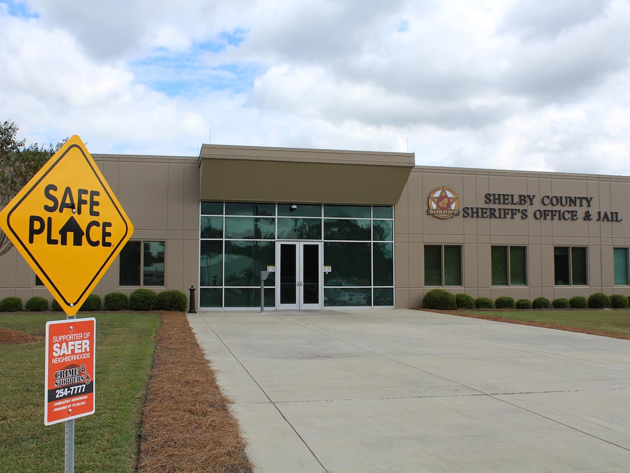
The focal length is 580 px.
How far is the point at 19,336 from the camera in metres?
11.9

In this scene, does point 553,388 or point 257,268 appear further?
point 257,268

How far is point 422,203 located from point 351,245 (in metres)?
3.60

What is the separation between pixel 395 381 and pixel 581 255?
2082 cm

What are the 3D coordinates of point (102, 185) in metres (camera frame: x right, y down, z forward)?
(-1.56, -0.38, 4.28)

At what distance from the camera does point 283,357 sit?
10.5m

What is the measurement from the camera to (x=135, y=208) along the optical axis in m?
21.8

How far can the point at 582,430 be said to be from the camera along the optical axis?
5.98 m

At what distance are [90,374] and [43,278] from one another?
74cm

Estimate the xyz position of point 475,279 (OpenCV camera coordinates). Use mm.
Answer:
(6755, 1799, 24490)

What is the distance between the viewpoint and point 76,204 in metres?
4.06

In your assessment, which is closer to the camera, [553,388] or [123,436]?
[123,436]

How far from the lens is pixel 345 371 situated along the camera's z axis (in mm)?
9163

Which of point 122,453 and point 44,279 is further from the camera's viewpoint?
point 122,453

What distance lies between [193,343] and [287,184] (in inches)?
427

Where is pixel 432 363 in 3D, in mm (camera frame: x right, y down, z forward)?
(2026, 2188, 10013)

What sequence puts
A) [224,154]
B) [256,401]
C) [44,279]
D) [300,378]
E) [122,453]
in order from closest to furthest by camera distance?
1. [44,279]
2. [122,453]
3. [256,401]
4. [300,378]
5. [224,154]

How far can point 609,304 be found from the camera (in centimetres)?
2525

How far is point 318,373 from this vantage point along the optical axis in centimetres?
899

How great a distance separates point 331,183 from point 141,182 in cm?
717

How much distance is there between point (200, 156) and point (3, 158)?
9.07m

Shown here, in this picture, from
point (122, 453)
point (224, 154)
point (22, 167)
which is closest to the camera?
point (122, 453)

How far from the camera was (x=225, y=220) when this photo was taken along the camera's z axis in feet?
73.1
